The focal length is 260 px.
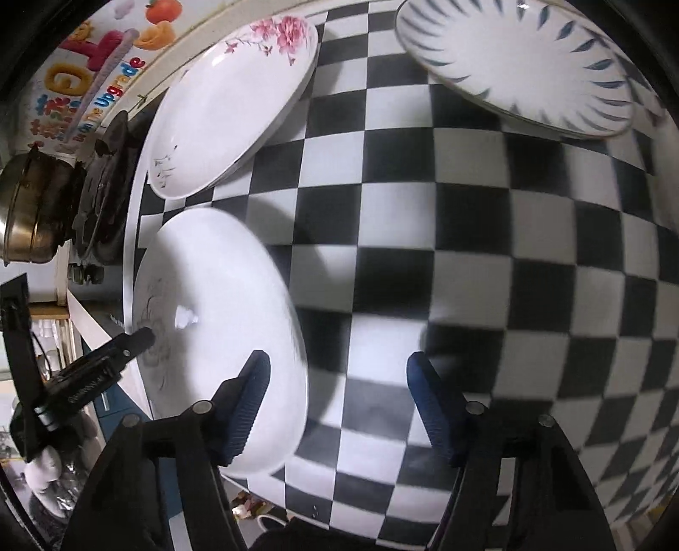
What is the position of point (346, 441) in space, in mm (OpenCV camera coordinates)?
(4, 100, 148)

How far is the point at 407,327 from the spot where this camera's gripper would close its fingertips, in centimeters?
3.8

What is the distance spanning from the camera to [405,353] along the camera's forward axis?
5.32 inches

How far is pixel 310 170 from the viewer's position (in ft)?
0.51

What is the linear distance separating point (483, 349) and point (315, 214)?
0.12 m

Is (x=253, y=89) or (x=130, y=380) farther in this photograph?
(x=130, y=380)

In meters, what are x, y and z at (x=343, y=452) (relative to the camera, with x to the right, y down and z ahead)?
(0.002, 0.109, 0.149)

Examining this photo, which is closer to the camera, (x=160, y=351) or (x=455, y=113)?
(x=455, y=113)

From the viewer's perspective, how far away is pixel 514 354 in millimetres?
112

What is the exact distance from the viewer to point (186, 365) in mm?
204

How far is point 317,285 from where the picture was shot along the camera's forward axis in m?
0.15

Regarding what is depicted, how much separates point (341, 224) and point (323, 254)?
0.02 metres

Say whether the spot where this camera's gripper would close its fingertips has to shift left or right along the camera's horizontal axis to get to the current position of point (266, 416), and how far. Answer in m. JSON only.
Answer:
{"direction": "left", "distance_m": 0.054}

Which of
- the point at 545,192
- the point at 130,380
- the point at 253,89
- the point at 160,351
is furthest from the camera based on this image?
the point at 130,380

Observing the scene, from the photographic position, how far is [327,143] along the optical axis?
0.15 metres

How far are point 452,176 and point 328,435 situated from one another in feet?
0.57

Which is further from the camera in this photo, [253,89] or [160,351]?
[160,351]

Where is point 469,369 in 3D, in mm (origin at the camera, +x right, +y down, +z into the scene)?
(69, 43, 122)

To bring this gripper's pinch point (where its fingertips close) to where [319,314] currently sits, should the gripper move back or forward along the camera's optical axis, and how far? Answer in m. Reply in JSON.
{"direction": "forward", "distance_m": 0.025}

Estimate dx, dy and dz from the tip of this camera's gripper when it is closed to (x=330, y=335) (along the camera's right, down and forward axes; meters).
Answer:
(-0.007, -0.009, 0.022)

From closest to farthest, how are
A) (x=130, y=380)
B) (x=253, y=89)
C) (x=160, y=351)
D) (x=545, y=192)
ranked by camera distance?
(x=545, y=192)
(x=253, y=89)
(x=160, y=351)
(x=130, y=380)

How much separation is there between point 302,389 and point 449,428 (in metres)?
0.09

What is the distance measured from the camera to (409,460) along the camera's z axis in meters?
0.13

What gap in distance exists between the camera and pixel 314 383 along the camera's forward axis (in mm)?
156

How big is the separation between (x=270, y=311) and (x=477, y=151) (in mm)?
158

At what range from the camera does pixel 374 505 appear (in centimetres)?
14.1

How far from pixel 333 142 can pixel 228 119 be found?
4.70 inches
